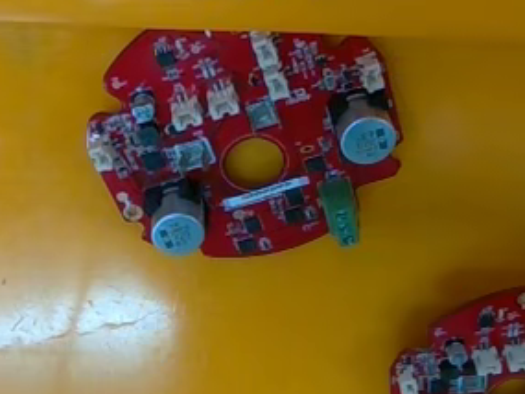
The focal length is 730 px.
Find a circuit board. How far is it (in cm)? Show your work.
Position in the image: (181, 111)
Endpoints: (87, 144), (395, 144)
Span in the image = 395 - 87 = 308 px
True span ≈ 9.0 cm
Distance = focal length * true span / span in the image = 730 * 9.0 / 308 = 21.3 cm
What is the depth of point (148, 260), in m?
0.24
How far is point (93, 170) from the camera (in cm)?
22.9
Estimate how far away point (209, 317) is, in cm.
25.5
